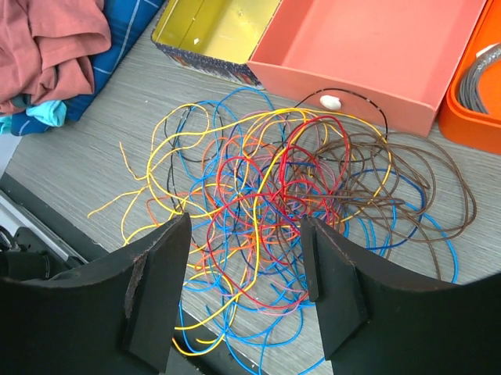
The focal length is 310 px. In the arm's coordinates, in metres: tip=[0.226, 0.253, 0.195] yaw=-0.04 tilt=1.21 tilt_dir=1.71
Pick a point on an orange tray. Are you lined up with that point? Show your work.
Orange tray: at (468, 128)
Going straight down, the gripper lands at: (324, 252)
Error right in the picture: about 0.129 m
Error up in the picture: about 0.090 m
Picture right, in the arm's axes = (cos(yaw), sin(yaw)) = (cos(-0.04), sin(-0.04)) = (0.999, -0.040)
Picture up, in the arm's axes = (-sin(yaw), cos(yaw)) = (0.040, 0.999)
Move = error right * picture right + error up * picture up = 0.129 * (0.999, -0.040) + 0.090 * (0.040, 0.999) = (0.132, 0.085) m
Goal = tip + move = (0.226, 0.253) + (0.132, 0.085) = (0.358, 0.338) m
Distance to move = sqrt(0.132^2 + 0.085^2) = 0.157 m
Lined up (within 0.02 m)? 0.157 >= 0.02, so no
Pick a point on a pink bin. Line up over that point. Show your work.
Pink bin: at (392, 51)
Going straight down, the gripper lands at: (324, 252)
Error right in the picture: about 0.087 m
Error up in the picture: about 0.205 m
Picture right, in the arm's axes = (cos(yaw), sin(yaw)) = (cos(-0.04), sin(-0.04)) = (0.999, -0.040)
Picture up, in the arm's axes = (-sin(yaw), cos(yaw)) = (0.040, 0.999)
Move = error right * picture right + error up * picture up = 0.087 * (0.999, -0.040) + 0.205 * (0.040, 0.999) = (0.095, 0.201) m
Goal = tip + move = (0.226, 0.253) + (0.095, 0.201) = (0.321, 0.454) m
Distance to move = sqrt(0.095^2 + 0.201^2) = 0.222 m
Lined up before moving (within 0.02 m)? 0.222 >= 0.02, so no
